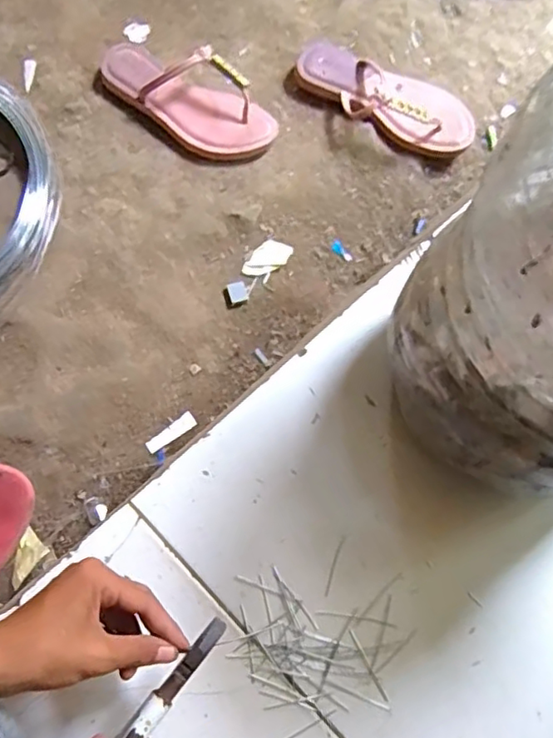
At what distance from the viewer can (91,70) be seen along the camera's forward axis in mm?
780

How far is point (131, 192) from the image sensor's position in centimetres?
73.8

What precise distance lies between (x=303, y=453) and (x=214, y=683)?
212 millimetres

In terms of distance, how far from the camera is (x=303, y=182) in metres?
0.772

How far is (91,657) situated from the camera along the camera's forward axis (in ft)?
1.151

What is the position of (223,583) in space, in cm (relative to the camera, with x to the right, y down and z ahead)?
(-4.7, 18.6, 49.6)

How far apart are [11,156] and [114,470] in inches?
15.60

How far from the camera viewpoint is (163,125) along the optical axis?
0.764 metres

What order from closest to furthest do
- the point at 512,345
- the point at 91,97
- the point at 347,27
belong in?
1. the point at 512,345
2. the point at 91,97
3. the point at 347,27

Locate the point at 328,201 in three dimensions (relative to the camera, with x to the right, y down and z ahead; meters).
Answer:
(0.053, -0.189, 0.775)

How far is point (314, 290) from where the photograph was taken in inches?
28.71

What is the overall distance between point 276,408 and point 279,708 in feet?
0.843

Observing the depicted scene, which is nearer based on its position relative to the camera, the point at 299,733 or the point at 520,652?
the point at 299,733

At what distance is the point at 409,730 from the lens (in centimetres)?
47.2

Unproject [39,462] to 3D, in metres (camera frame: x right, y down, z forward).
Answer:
(-0.251, 0.101, 0.602)

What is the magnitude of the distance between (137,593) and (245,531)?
0.468ft

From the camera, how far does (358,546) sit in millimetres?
530

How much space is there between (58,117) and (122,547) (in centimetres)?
53.8

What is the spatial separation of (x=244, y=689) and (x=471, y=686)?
189mm

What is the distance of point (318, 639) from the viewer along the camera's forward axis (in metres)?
0.489

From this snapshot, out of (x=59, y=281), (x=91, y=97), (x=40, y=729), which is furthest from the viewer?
(x=91, y=97)

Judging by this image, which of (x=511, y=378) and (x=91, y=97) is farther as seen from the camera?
(x=91, y=97)
